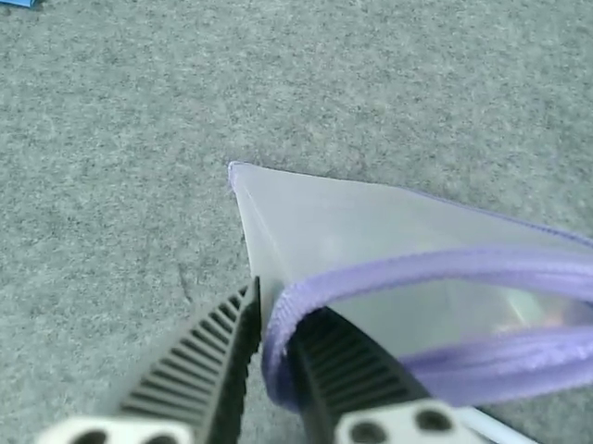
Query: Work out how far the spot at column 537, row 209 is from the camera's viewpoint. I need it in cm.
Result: 32.0 centimeters
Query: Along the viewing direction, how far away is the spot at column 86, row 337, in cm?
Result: 26.8 centimeters
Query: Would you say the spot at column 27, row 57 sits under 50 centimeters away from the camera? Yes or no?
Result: Yes
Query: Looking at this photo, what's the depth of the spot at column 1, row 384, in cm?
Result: 25.6 centimeters
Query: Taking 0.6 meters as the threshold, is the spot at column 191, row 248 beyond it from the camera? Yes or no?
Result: No
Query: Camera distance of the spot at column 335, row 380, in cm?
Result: 9.0 centimeters
